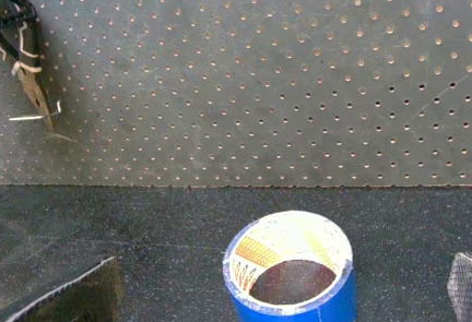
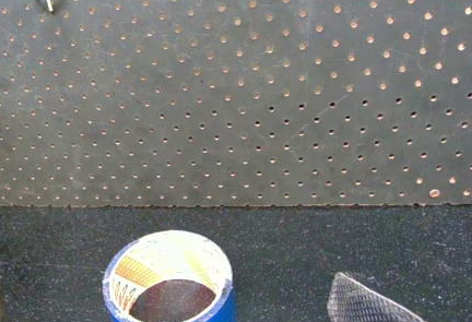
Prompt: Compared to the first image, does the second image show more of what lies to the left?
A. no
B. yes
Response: A

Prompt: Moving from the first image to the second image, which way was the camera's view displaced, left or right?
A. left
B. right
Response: B

